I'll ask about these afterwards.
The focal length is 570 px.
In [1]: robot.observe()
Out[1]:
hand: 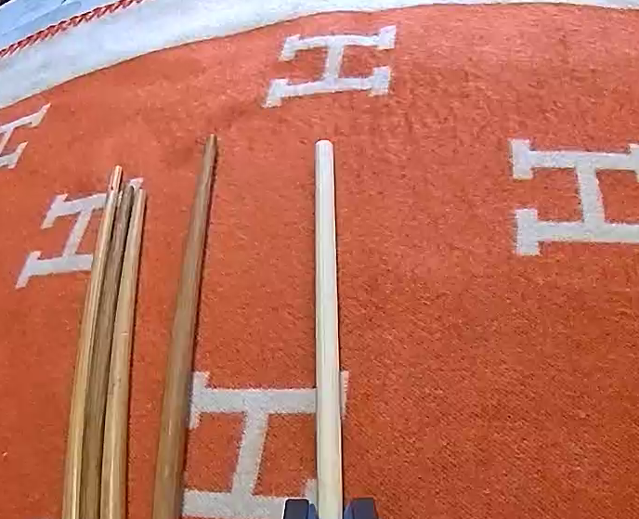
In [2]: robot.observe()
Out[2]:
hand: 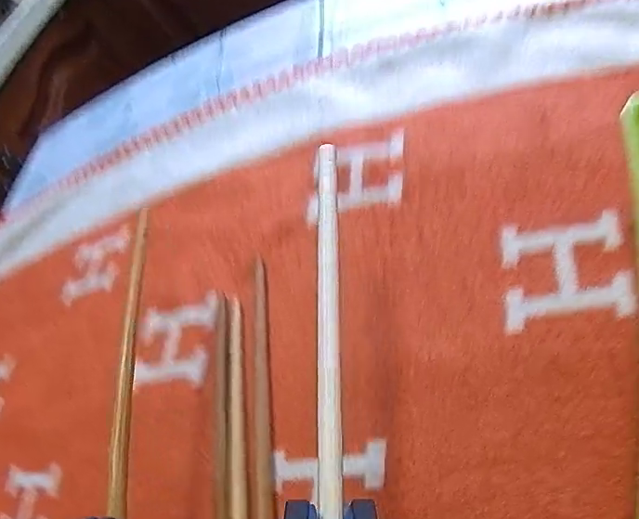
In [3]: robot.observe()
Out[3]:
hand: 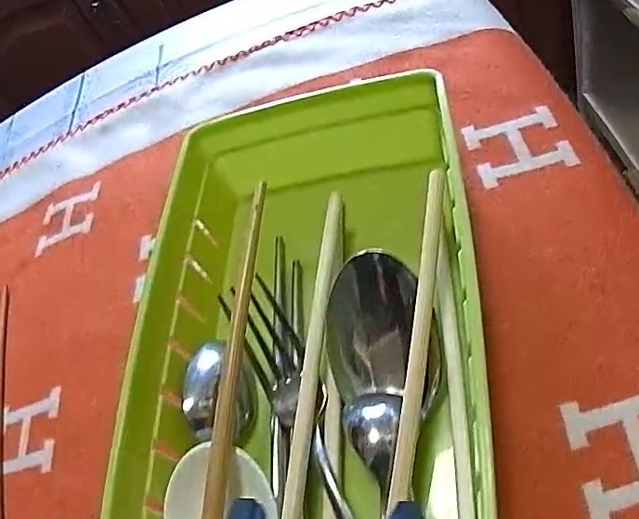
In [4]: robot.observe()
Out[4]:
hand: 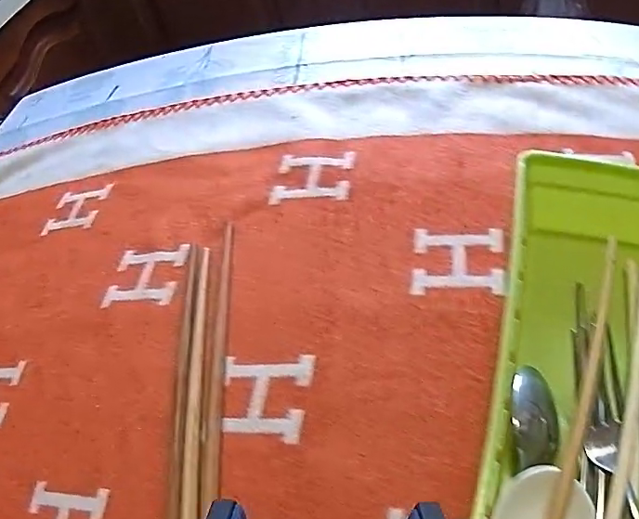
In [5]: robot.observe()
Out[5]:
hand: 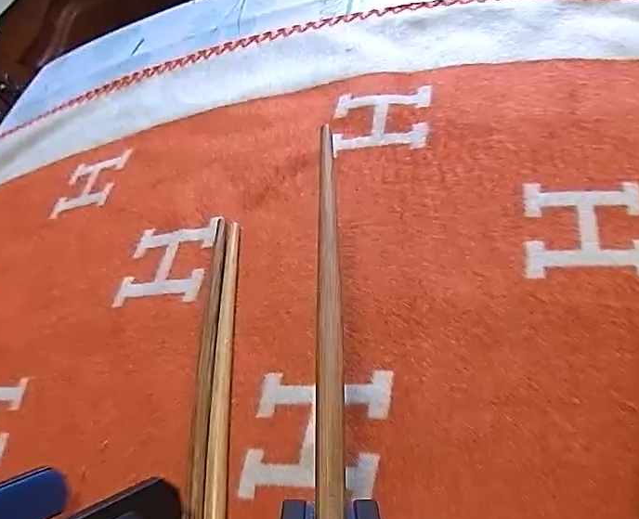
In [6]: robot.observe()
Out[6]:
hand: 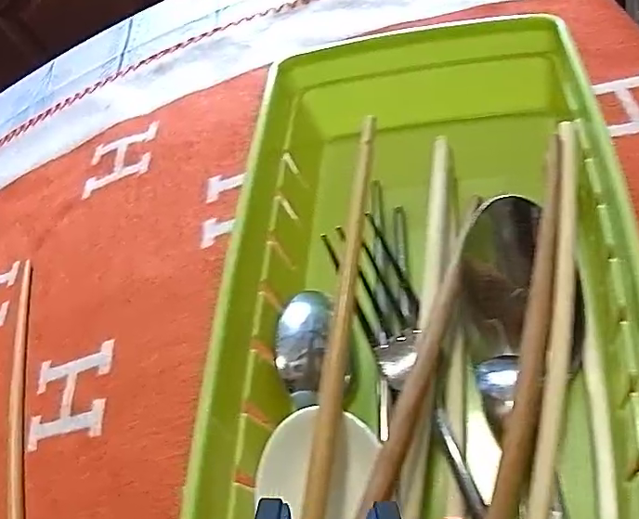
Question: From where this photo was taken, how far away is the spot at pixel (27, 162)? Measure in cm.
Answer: Its depth is about 37.5 centimetres.

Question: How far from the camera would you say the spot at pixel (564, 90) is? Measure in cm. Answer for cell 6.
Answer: Somewhere near 19.8 centimetres.

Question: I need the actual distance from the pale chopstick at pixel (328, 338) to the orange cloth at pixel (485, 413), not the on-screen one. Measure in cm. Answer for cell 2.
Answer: Somewhere around 6.4 centimetres.

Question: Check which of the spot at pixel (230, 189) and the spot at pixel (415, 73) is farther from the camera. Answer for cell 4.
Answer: The farther one is the spot at pixel (415, 73).

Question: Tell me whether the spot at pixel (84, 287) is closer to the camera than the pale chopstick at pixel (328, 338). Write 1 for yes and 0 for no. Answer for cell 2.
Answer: 0

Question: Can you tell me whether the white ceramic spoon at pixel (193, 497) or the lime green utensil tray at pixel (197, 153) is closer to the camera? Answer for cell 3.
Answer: The white ceramic spoon is nearer.

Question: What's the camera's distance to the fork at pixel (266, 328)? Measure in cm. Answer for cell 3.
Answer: 23.2 centimetres.

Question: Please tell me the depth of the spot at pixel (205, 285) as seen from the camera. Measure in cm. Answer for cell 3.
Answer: I'd estimate 24.1 centimetres.

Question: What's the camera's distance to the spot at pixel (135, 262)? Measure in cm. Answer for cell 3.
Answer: Roughly 29.3 centimetres.

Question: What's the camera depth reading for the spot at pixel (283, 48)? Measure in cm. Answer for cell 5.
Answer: Approximately 33.5 centimetres.

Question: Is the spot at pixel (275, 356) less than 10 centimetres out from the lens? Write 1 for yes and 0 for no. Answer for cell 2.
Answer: 0

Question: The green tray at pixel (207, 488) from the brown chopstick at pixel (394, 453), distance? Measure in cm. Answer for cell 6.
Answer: Roughly 5.0 centimetres.

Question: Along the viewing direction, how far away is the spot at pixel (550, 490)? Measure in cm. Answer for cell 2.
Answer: That's 14.8 centimetres.

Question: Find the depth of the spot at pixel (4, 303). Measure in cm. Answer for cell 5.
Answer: 28.7 centimetres from the camera.

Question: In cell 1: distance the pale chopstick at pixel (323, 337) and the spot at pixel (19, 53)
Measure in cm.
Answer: Roughly 31.9 centimetres in a straight line.

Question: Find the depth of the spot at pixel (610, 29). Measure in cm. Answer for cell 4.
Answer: Looks like 44.2 centimetres.

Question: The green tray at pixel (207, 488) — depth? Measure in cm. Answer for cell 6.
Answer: About 13.6 centimetres from the camera.

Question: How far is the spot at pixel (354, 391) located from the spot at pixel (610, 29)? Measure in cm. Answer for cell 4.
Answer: ~41.7 centimetres

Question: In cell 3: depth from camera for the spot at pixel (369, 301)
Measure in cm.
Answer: The camera is 19.6 centimetres from the spot at pixel (369, 301).

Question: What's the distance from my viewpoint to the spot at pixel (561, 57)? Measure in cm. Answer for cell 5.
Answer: The depth is 25.0 centimetres.

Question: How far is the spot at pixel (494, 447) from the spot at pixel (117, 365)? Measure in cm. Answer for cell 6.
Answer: Somewhere around 15.7 centimetres.

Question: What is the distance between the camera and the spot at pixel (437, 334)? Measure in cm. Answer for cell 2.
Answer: Roughly 19.7 centimetres.

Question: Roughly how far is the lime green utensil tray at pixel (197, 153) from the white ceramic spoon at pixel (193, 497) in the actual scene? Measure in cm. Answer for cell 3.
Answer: Estimated: 15.6 centimetres.

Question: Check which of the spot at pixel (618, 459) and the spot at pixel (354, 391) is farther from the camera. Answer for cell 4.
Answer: The spot at pixel (354, 391) is further.

